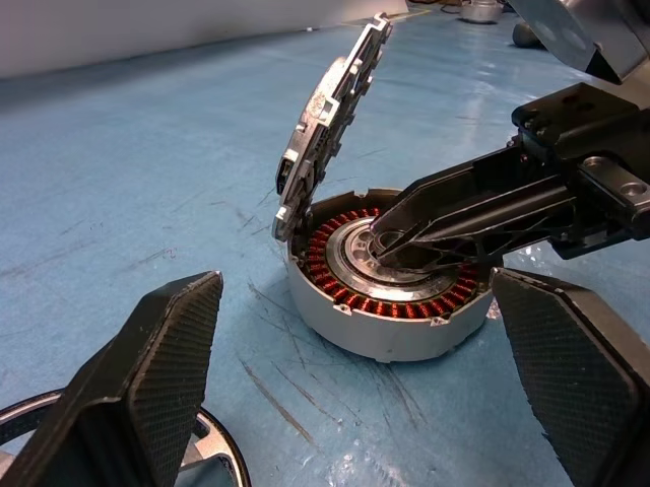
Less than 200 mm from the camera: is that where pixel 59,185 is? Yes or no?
no

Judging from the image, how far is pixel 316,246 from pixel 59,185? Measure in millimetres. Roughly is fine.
200 mm

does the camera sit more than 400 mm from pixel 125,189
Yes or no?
no

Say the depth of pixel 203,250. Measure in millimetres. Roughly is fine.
216 mm

